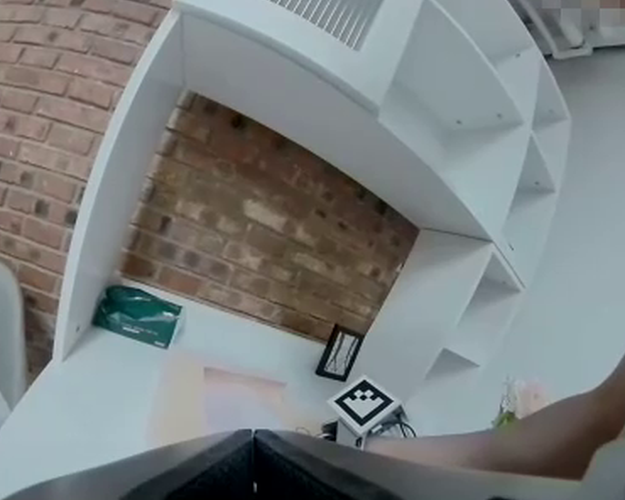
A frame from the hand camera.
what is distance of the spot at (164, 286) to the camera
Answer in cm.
About 56.0 centimetres.
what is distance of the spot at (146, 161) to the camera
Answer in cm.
About 40.6 centimetres.
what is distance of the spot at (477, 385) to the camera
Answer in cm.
About 65.5 centimetres.
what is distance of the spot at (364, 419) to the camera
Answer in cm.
About 24.5 centimetres.
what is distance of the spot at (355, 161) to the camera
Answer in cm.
About 55.0 centimetres.
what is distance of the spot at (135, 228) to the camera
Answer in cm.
About 51.4 centimetres.
